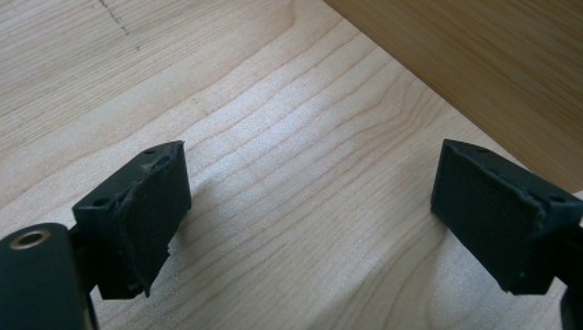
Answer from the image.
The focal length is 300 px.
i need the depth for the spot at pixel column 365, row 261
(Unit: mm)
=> Approx. 92 mm.
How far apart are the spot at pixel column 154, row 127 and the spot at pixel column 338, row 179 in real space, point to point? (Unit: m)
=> Approx. 0.070 m.
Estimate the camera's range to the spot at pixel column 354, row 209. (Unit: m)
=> Approx. 0.099 m.
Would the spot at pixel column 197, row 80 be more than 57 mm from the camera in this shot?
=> Yes.
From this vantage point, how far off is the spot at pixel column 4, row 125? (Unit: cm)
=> Approx. 11.0 cm.
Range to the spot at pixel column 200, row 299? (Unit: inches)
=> Approx. 3.4 in.
